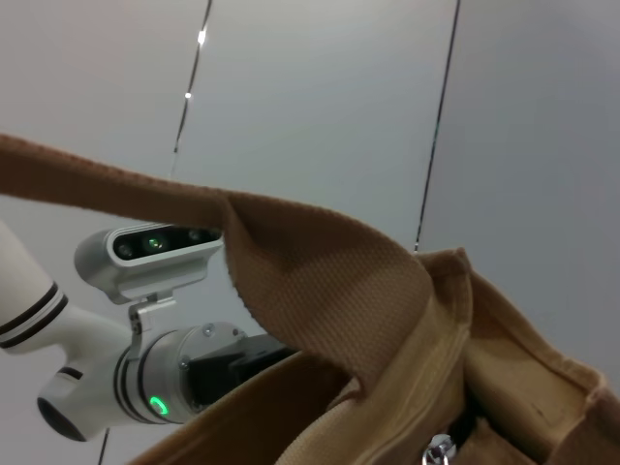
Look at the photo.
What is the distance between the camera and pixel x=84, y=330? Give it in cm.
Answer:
About 44.0 cm.
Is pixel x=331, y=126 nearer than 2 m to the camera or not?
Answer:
Yes.
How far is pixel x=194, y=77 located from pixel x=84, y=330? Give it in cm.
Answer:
About 50.3 cm.
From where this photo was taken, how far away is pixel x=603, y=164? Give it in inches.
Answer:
About 28.1 in.
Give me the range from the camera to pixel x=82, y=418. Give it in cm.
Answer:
About 41.7 cm.
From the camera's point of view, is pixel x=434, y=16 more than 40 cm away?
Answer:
Yes.
